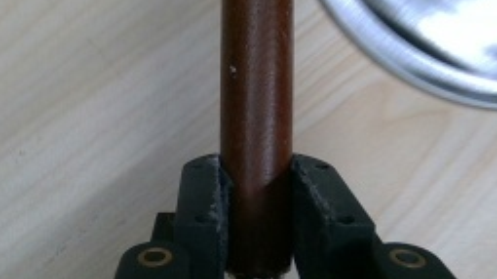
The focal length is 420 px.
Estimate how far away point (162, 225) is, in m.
0.088
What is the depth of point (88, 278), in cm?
13.5
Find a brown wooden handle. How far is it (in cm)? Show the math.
Position in the image: (256, 4)
Edge pixels: (222, 104), (291, 104)
Span in pixels = 291 - 222 = 69 px
True span: about 1.5 cm
Distance from the camera = focal length * true span / span in pixels = 420 * 1.5 / 69 = 9.1 cm
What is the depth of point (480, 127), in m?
0.149
